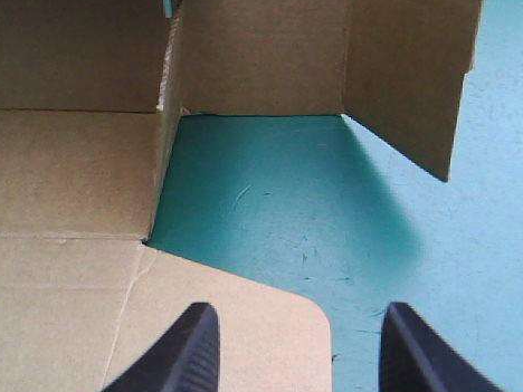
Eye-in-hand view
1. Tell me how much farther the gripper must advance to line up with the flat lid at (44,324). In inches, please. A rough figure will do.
5in
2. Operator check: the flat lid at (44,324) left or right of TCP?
left
